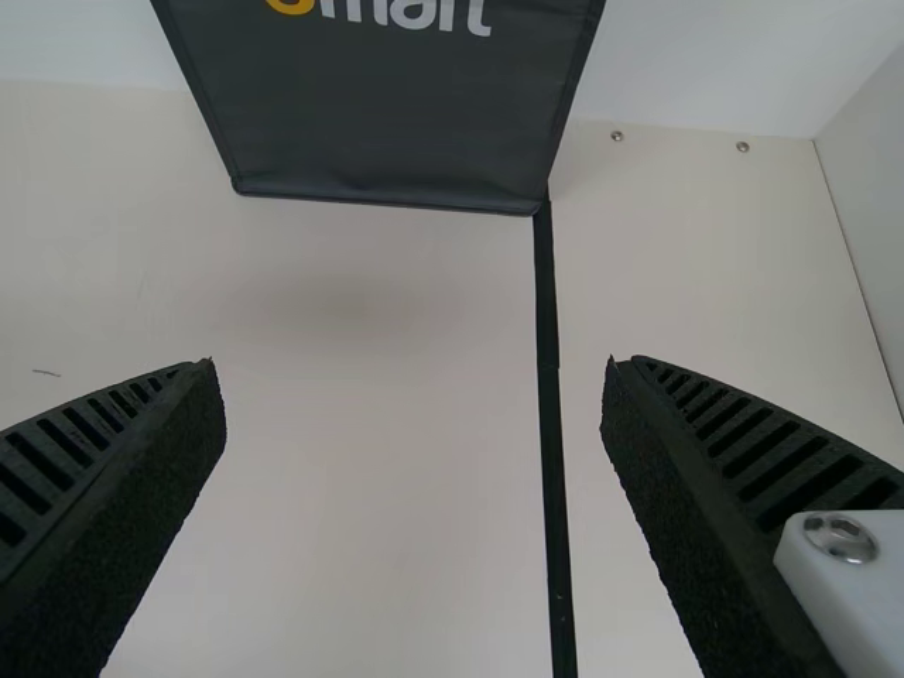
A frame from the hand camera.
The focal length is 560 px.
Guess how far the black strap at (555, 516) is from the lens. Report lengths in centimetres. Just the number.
41.6
